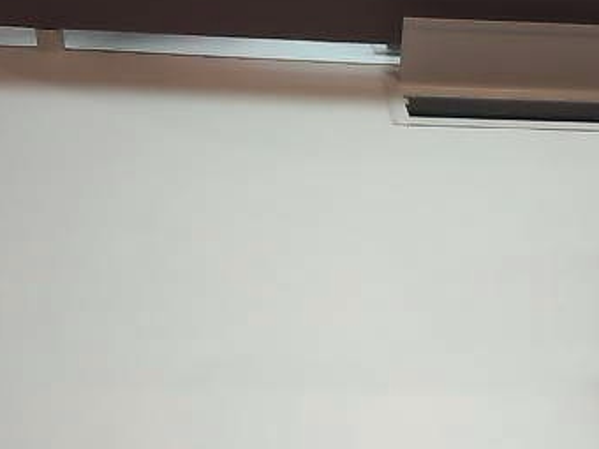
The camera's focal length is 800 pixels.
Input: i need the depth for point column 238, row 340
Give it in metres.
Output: Roughly 0.377 metres from the viewpoint.
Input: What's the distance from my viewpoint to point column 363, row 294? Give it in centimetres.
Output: I'd say 41.6 centimetres.
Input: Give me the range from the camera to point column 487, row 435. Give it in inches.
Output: It's 12.6 inches away.
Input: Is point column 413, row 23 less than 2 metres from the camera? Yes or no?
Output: Yes.
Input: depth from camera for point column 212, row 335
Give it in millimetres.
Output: Estimated at 382 millimetres.
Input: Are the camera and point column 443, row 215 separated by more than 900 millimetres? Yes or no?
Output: No.
